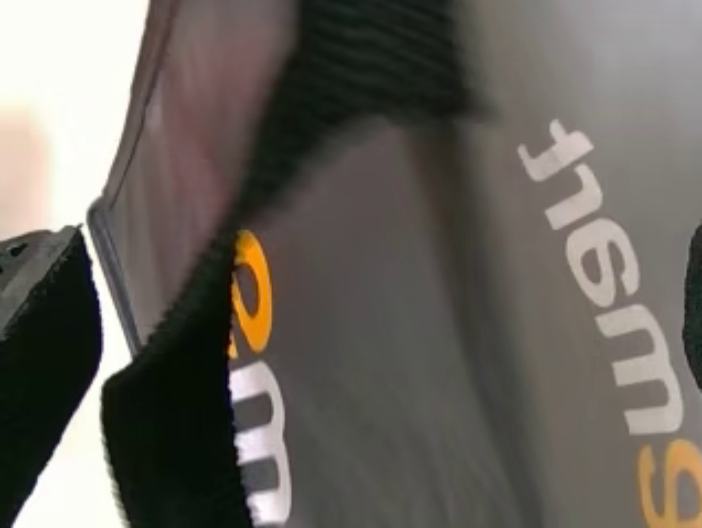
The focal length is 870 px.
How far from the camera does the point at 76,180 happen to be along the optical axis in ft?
1.502

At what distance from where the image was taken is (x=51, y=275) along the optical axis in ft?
0.350

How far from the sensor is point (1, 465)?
0.095 m

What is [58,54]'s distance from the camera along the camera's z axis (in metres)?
0.470

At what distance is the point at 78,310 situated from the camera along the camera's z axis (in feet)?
0.378

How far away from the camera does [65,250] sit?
0.111 m
